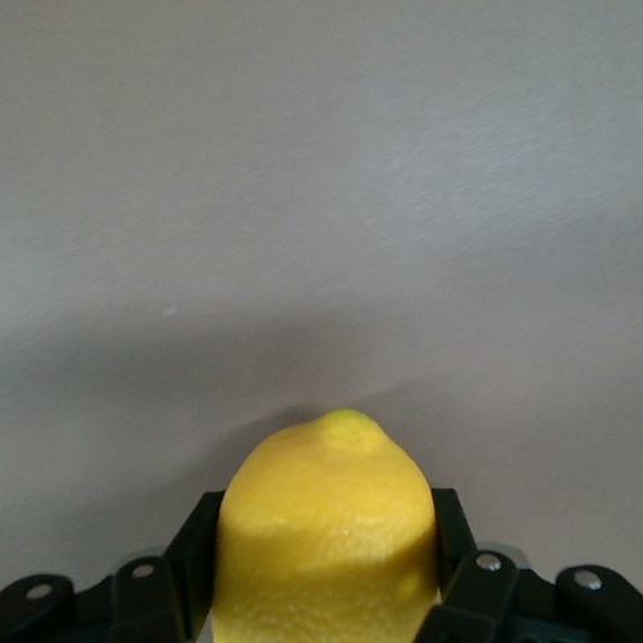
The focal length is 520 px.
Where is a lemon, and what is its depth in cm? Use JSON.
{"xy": [326, 549], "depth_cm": 12.3}
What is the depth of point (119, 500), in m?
0.176
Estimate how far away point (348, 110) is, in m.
0.170
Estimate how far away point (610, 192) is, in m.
0.180
